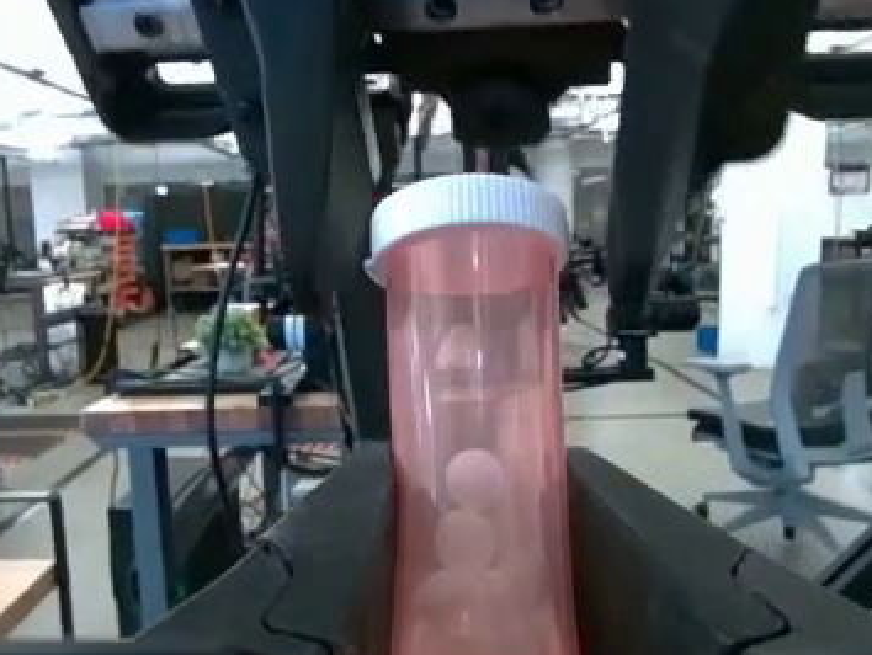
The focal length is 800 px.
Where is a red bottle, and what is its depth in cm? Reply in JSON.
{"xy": [476, 476], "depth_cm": 9.8}
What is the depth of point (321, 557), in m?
0.07
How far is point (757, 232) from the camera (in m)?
4.13
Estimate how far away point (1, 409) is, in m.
4.52
